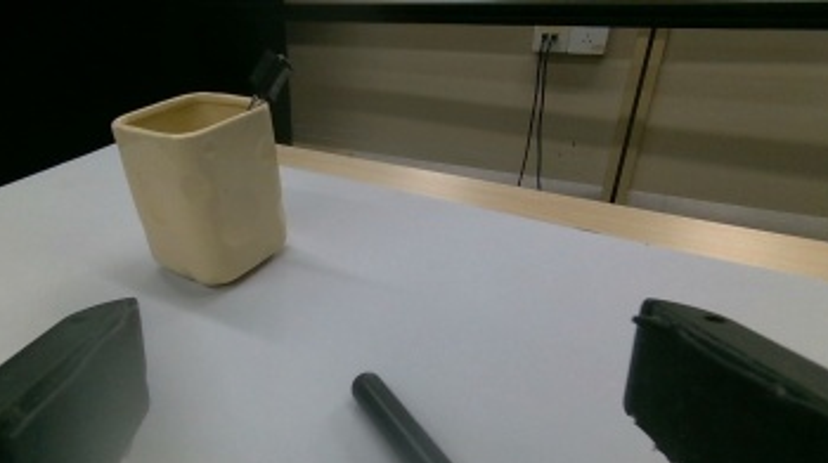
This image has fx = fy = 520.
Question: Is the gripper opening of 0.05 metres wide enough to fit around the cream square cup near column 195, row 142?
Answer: no

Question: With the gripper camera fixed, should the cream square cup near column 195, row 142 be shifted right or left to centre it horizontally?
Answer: right

